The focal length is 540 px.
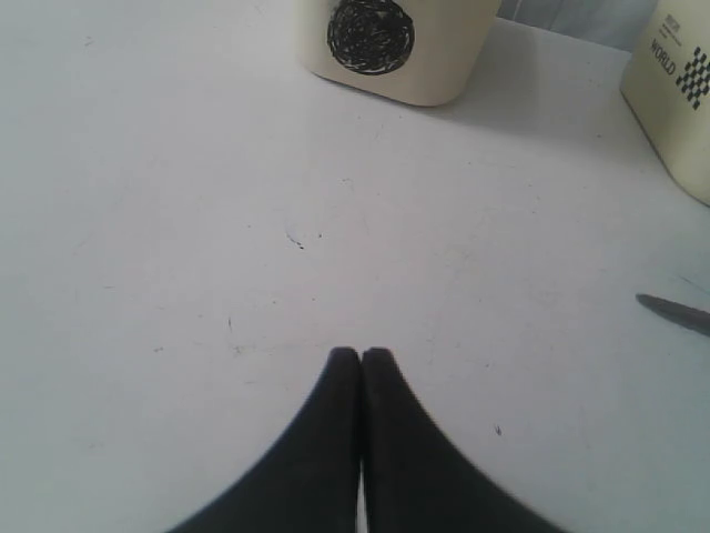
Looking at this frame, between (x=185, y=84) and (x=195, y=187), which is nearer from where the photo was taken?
(x=195, y=187)

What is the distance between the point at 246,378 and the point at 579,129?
33.5 centimetres

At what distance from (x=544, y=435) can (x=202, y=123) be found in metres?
0.263

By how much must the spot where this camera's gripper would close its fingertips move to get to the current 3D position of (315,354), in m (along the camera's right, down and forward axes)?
(-0.018, 0.017, 0.119)

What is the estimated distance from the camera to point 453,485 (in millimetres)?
69

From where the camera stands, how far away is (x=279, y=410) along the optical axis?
8.50 inches

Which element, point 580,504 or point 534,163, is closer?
point 580,504

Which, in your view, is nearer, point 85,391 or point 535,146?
point 85,391

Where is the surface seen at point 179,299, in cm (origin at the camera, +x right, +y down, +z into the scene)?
(-7.8, 2.6, 24.5)

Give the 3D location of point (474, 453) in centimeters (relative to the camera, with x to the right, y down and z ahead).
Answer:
(4.8, 8.5, 22.0)

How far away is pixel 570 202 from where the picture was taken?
1.180 feet

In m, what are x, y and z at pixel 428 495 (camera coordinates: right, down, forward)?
(0.009, 0.031, 0.066)

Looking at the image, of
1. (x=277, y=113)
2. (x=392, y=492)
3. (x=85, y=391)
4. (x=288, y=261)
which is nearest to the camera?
(x=392, y=492)

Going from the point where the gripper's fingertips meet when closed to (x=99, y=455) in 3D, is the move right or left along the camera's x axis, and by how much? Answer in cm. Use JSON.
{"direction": "left", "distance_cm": 8.9}

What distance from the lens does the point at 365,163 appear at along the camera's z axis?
0.351m

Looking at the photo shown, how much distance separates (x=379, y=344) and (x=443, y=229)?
9.6 centimetres

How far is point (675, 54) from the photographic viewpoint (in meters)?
0.396

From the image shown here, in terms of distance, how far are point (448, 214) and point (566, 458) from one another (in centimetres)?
14.9

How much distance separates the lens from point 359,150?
36.0cm

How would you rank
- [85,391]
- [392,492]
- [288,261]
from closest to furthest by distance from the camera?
[392,492] < [85,391] < [288,261]

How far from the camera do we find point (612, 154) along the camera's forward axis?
0.412m

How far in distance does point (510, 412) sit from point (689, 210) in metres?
0.234

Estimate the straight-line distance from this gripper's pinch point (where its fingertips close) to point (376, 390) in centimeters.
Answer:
2.5

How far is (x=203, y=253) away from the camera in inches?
10.55

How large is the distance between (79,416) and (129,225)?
0.336 feet

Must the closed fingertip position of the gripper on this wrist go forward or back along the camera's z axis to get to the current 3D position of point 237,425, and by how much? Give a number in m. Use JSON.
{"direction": "forward", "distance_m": 0.088}

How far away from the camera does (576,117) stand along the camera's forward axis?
0.444 meters
